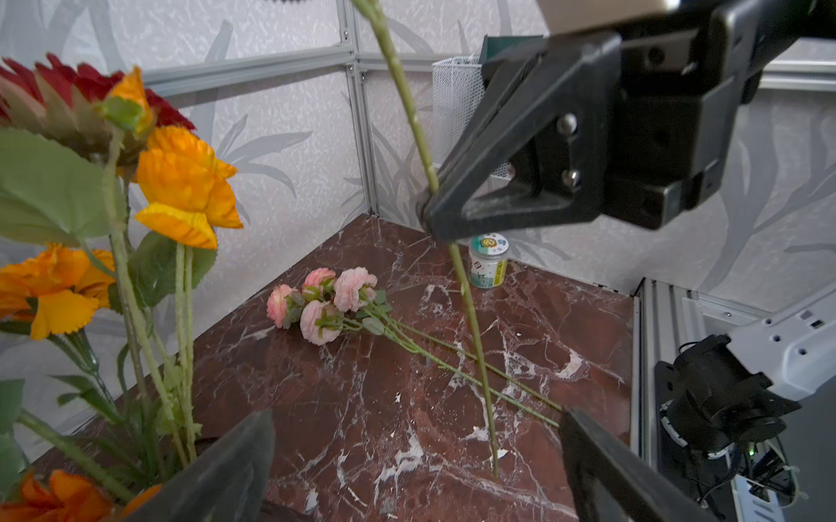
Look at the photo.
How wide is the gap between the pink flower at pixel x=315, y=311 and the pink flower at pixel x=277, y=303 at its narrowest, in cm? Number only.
4
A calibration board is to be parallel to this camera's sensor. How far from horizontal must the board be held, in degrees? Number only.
52
